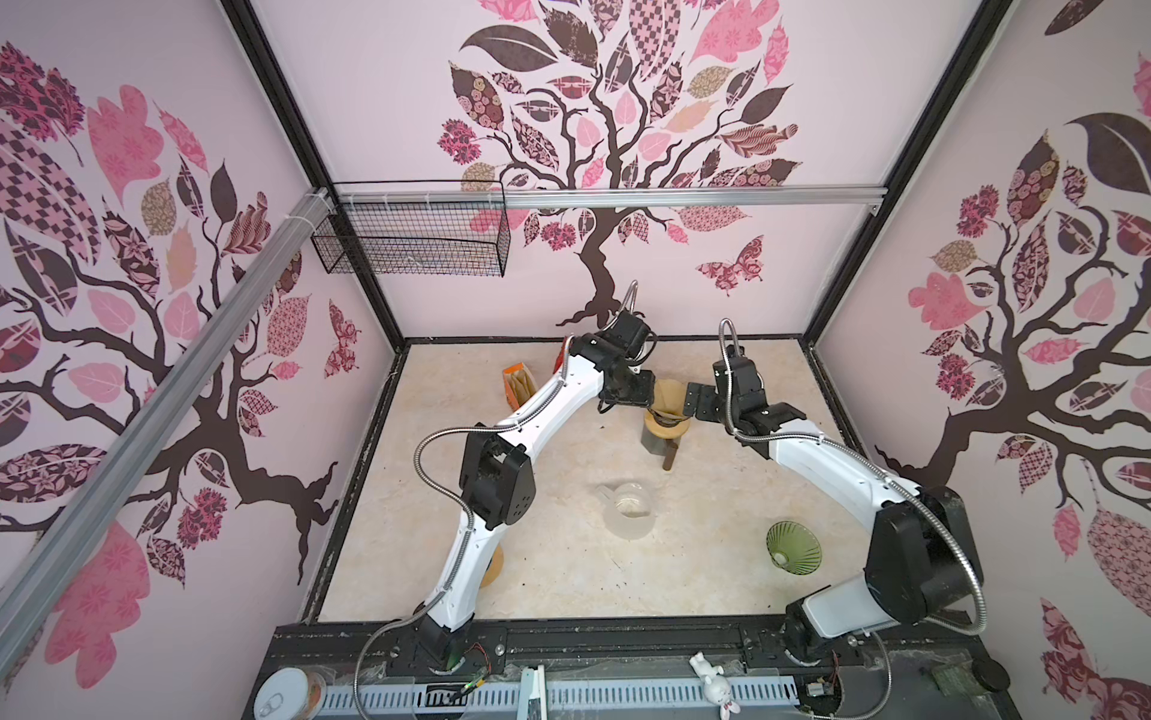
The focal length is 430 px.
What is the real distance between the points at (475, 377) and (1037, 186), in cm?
113.0
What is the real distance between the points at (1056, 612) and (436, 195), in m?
1.28
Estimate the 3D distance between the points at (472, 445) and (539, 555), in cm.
40.0
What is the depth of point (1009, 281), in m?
0.70
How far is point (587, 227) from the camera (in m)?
1.03
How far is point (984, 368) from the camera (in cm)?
74.7
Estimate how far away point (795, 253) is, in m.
1.11
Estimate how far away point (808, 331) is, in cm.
125.3
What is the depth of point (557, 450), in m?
1.01
